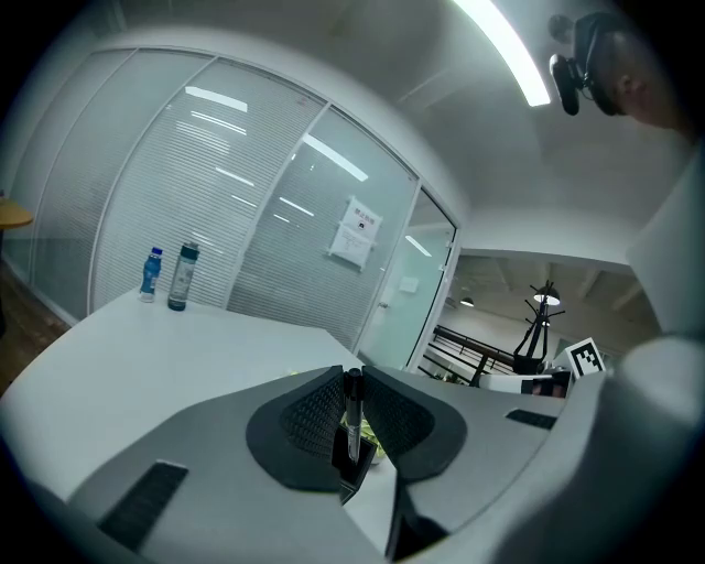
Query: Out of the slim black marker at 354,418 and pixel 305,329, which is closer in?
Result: The slim black marker at 354,418
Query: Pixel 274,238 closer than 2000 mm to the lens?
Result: Yep
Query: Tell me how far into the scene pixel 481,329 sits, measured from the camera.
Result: 4336 mm
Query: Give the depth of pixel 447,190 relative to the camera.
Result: 1791 mm
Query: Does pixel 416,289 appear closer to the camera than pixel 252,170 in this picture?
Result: Nope
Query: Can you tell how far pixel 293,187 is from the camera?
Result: 999 mm
